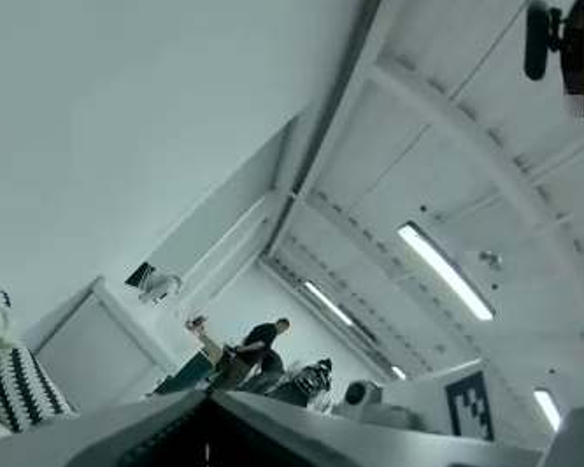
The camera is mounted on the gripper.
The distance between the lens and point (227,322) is 395.9 centimetres.
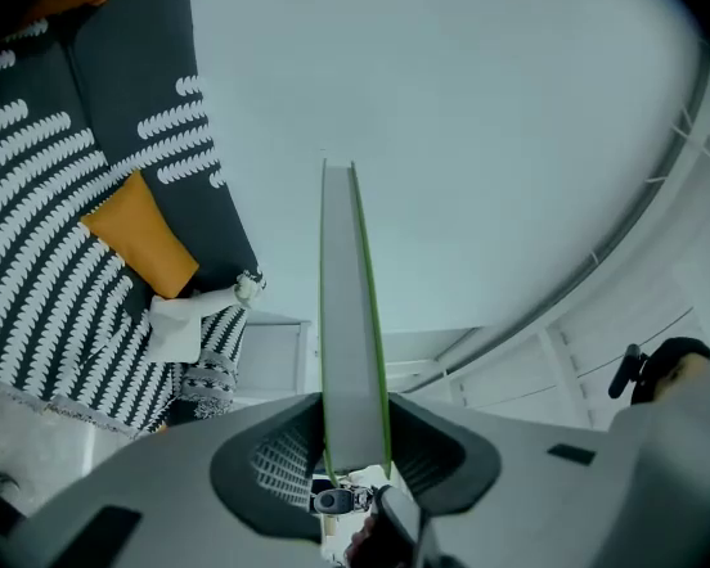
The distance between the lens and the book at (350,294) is 12.2 centimetres.
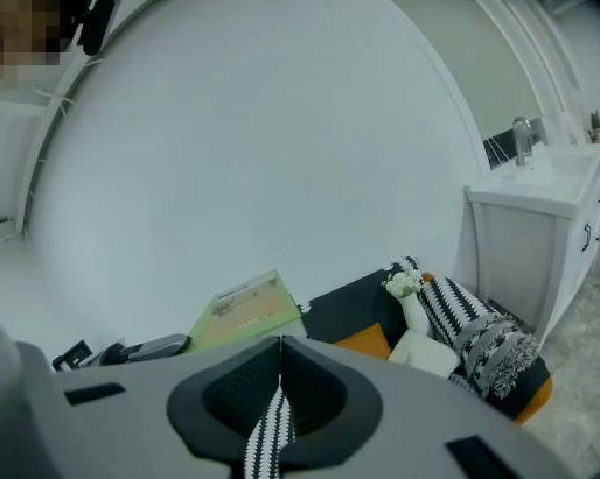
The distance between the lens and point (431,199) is 65.2 centimetres.
